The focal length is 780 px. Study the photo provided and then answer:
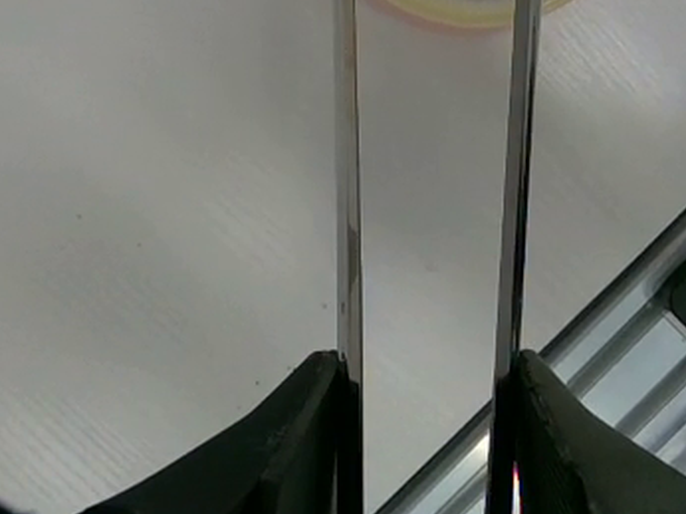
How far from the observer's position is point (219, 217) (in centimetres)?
30.8

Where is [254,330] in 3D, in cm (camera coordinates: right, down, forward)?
(-3.5, 3.0, 31.5)

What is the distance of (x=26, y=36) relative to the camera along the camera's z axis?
0.30 m

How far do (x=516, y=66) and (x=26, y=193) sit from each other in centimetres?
19.3

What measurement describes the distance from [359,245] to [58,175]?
0.12m

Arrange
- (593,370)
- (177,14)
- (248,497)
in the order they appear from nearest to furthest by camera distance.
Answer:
1. (248,497)
2. (177,14)
3. (593,370)

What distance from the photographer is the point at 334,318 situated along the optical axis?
1.031 feet

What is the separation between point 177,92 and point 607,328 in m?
0.20

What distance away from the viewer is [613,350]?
315 millimetres

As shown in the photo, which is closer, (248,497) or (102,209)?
(248,497)

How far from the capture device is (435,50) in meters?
0.30

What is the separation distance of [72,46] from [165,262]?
8.7 centimetres

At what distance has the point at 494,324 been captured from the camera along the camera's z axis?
0.31 metres

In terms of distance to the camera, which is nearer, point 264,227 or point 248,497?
point 248,497

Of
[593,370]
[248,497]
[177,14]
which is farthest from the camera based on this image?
[593,370]

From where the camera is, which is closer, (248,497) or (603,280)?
(248,497)

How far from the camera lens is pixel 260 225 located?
1.013 ft

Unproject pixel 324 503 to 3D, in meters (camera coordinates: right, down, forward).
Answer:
(-0.003, 0.038, 0.120)

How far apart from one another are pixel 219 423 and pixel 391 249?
100 millimetres

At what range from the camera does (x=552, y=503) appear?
9.4cm

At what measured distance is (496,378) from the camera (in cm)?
31.2

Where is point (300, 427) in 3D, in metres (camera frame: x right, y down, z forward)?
(-0.006, 0.023, 0.106)

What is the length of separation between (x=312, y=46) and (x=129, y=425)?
0.549 feet
